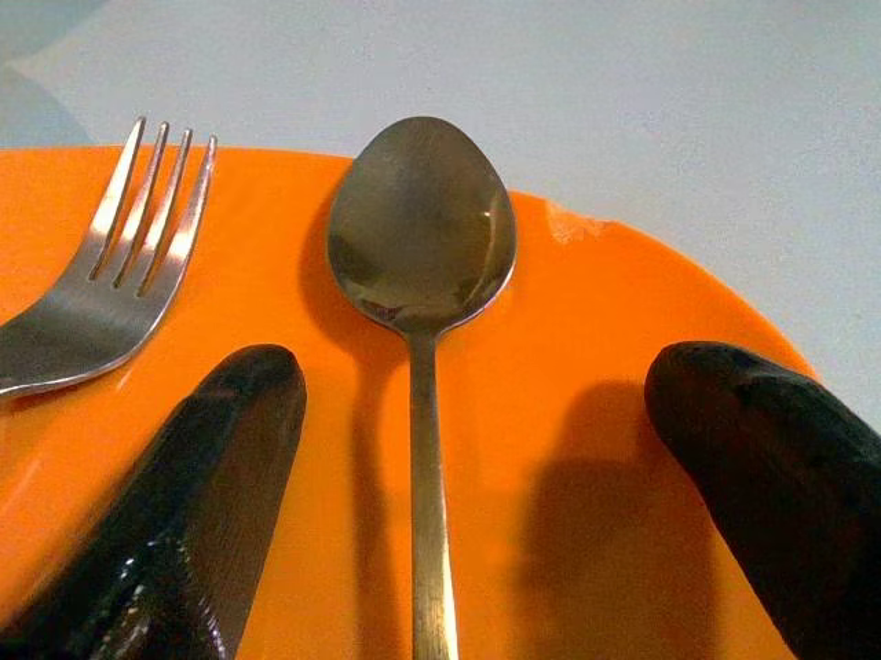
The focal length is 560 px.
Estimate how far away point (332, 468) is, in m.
0.10
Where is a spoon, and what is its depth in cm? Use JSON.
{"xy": [423, 233], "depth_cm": 11.7}
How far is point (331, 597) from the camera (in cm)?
8.9
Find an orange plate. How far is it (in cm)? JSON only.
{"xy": [592, 556], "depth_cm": 9.1}
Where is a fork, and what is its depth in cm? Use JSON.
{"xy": [112, 296], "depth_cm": 11.4}
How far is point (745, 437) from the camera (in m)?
0.07
